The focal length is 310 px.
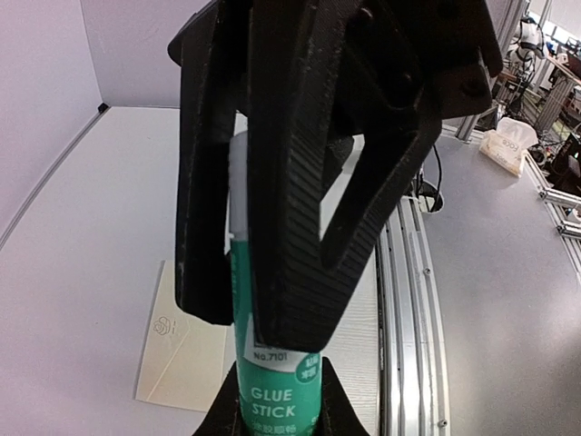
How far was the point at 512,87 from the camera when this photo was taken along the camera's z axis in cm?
201.2

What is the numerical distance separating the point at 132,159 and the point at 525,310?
845mm

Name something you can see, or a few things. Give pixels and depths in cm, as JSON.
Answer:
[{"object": "tissue box", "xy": [513, 145], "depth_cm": 66.5}]

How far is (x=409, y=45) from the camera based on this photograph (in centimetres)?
7.8

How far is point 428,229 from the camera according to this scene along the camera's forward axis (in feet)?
1.75

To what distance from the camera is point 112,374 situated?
336 mm

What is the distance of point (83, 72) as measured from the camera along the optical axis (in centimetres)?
67.1

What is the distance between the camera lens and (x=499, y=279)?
0.47 m

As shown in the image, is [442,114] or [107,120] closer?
[442,114]

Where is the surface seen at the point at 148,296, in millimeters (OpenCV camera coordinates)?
(-198, 124, 420)

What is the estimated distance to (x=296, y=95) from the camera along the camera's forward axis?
5.0 cm

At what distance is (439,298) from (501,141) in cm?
54.0

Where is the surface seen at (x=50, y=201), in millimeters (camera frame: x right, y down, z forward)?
(-488, -25, 526)

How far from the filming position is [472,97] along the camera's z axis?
82 millimetres

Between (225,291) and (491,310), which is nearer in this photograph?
(225,291)

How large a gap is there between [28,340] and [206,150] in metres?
0.51

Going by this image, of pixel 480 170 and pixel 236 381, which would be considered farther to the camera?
pixel 480 170

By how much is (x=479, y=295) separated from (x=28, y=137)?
0.97 m
